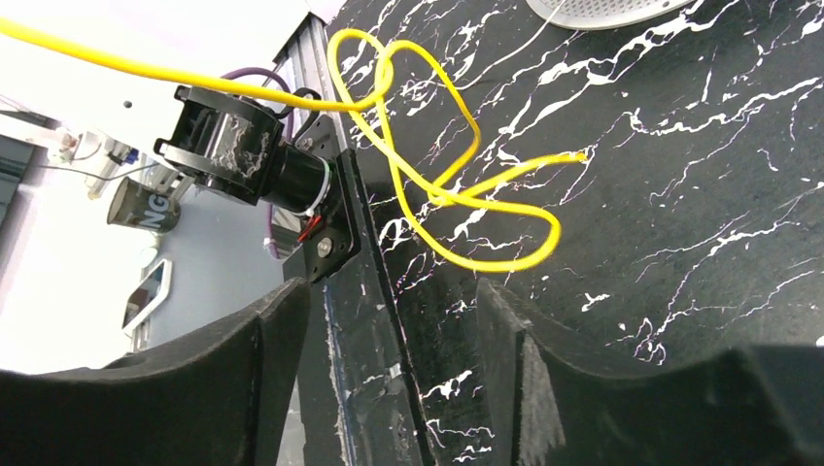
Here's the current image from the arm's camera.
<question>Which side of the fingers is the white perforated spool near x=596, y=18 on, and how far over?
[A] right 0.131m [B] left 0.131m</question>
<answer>A</answer>
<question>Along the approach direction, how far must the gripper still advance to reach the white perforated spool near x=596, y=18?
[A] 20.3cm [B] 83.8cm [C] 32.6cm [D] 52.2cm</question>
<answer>A</answer>
